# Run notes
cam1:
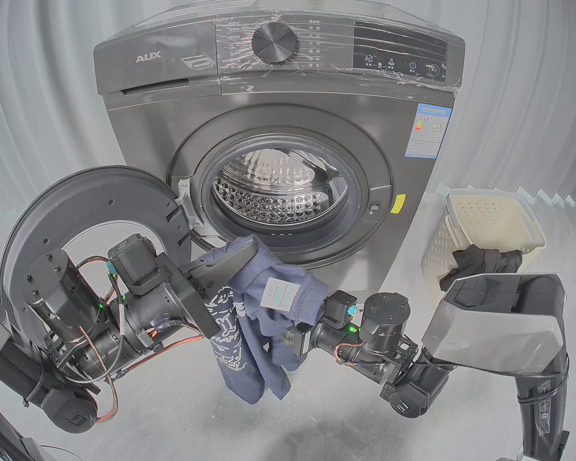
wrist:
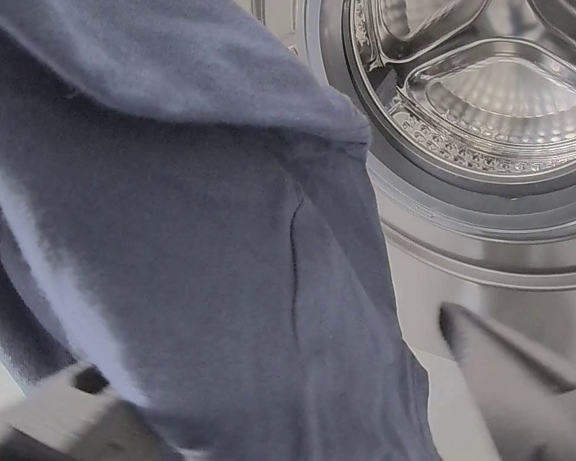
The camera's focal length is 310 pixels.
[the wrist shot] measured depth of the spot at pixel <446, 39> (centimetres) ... 40.5
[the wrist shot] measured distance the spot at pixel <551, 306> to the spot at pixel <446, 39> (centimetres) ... 42.7
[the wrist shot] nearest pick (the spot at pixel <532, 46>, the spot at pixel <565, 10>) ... spot at pixel <565, 10>
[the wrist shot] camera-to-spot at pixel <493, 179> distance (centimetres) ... 29.5
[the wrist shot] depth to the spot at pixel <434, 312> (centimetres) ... 41.0
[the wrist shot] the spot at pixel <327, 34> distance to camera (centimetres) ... 25.8
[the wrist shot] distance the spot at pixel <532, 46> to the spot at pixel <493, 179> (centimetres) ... 24.9
